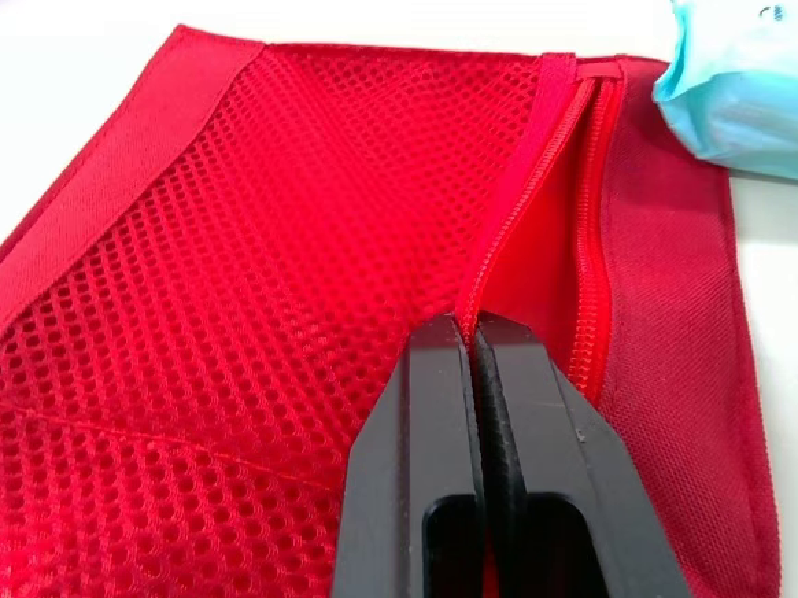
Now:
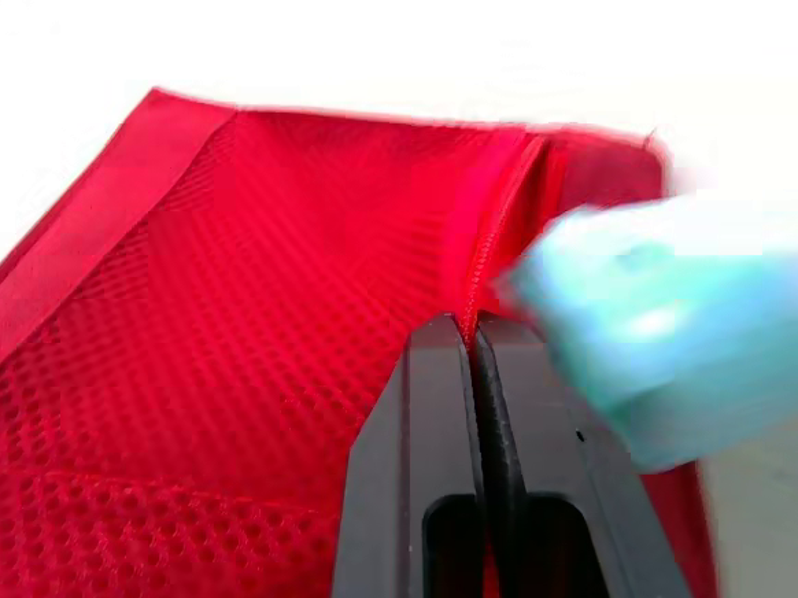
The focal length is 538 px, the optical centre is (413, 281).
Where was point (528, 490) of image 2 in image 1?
on the gripper
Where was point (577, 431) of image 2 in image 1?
on the gripper
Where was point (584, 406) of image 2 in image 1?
on the gripper
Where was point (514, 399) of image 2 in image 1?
on the gripper
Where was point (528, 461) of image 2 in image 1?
on the gripper
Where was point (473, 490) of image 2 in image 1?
on the gripper
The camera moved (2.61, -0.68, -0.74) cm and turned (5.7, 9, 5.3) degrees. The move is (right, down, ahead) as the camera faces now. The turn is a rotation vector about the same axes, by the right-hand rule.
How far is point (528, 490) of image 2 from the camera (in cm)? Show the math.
Same point in image 1: it moves with the camera, so can't triangulate
Depth ≈ 5.7 cm
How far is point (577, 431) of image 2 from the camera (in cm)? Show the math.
Same point in image 1: it moves with the camera, so can't triangulate
Depth ≈ 6.4 cm
